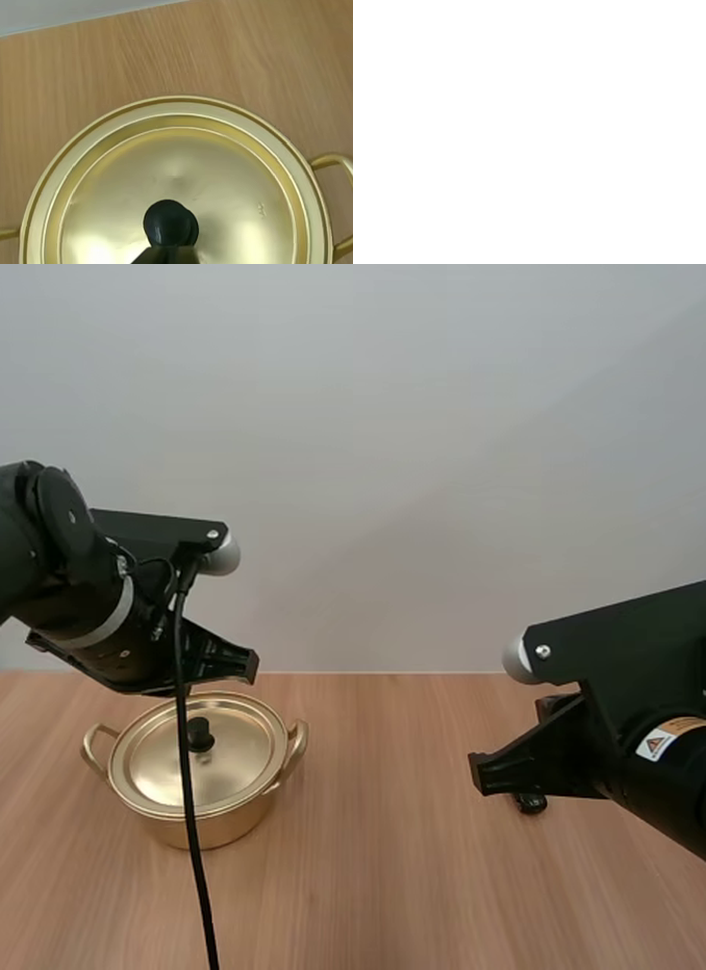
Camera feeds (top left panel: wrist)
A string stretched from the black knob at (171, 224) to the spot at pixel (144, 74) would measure seven inches.
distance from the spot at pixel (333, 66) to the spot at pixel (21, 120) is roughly ten inches
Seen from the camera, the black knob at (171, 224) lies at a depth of eight inches.
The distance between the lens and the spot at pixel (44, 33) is fifteen inches.
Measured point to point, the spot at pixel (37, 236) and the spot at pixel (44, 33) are eight inches apart.
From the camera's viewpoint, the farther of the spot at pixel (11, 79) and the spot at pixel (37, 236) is the spot at pixel (11, 79).
